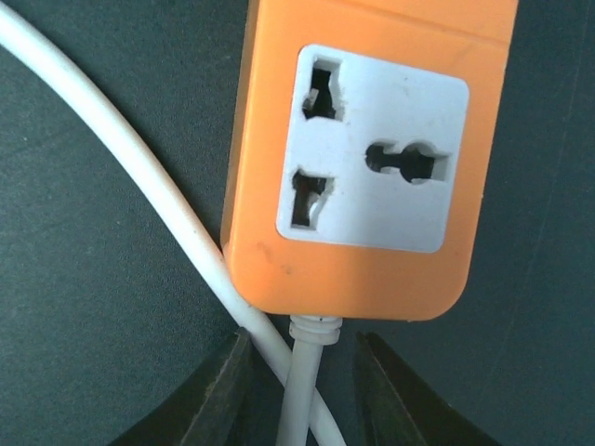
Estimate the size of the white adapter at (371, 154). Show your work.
True size ~ 3.4 cm
Opposite edges: (359, 245), (385, 61)
Size in pixels = sqrt((385 - 359)**2 + (245 - 61)**2) = 186 px
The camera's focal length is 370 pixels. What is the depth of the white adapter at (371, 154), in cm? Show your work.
Distance from the camera = focal length * true size / size in pixels = 370 * 3.4 / 186 = 6.8 cm
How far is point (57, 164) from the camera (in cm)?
8.2
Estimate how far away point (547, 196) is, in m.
0.115
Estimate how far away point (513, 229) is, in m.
0.113
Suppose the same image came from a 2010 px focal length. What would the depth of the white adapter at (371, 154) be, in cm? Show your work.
Distance from the camera = focal length * true size / size in pixels = 2010 * 3.4 / 186 = 36.7 cm
